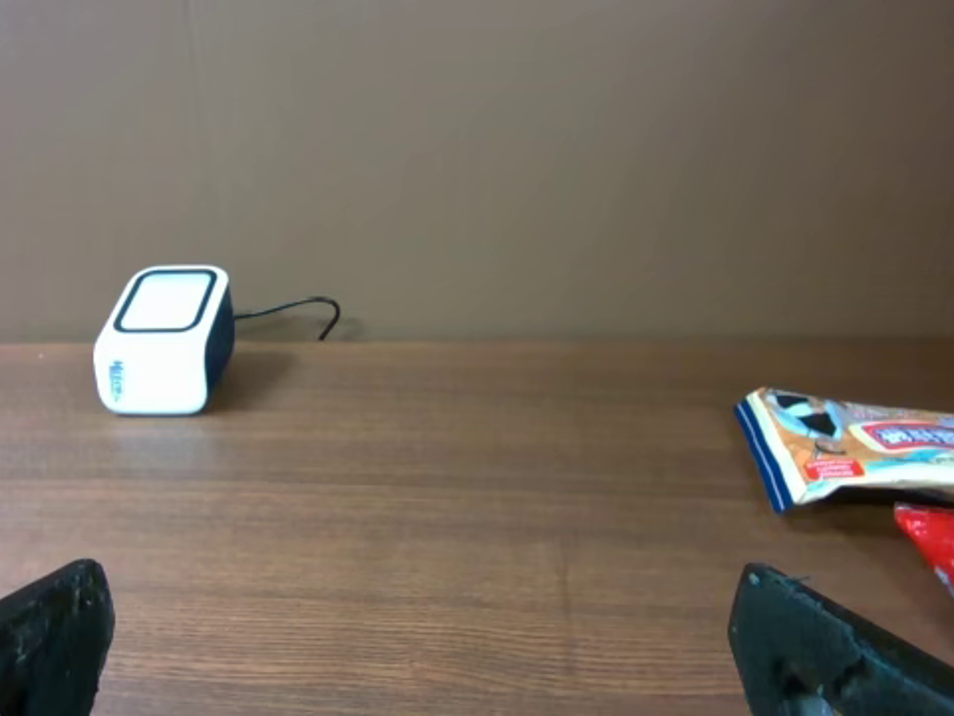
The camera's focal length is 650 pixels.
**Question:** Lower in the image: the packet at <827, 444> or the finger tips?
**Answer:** the finger tips

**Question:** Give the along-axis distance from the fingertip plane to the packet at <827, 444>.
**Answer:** 0.273 metres

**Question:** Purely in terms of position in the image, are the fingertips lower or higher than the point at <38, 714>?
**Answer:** higher

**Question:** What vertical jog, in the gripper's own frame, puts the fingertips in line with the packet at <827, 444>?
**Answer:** down by 0.146 metres

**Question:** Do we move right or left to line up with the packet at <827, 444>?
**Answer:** right

